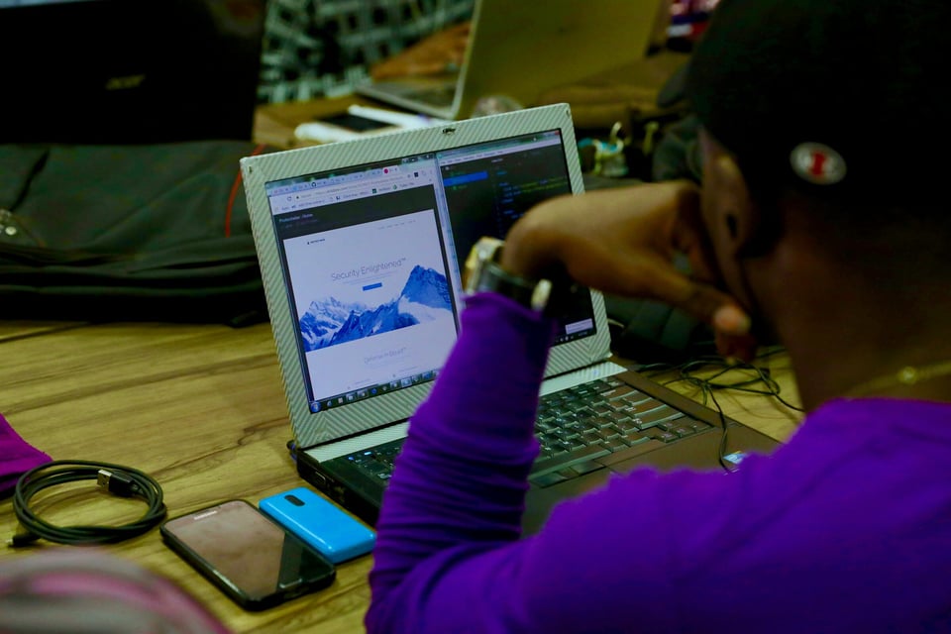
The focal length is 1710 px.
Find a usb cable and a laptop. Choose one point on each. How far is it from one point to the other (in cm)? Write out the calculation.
Usb cable: pixel (105, 481), depth ~ 128.3 cm
Laptop: pixel (407, 306), depth ~ 136.8 cm
Gap across the image ~ 26.0 cm
Depth gap = 136.8 - 128.3 = 8.5 cm
Distance = sqrt(gap across the image**2 + depth gap**2) = sqrt(26.0**2 + 8.5**2) = 27.4 cm
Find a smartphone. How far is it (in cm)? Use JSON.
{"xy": [247, 555], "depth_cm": 119.5}
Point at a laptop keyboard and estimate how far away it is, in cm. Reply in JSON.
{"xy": [578, 431], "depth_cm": 135.2}
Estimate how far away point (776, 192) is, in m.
0.984
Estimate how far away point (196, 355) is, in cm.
153.0
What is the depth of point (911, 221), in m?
0.965
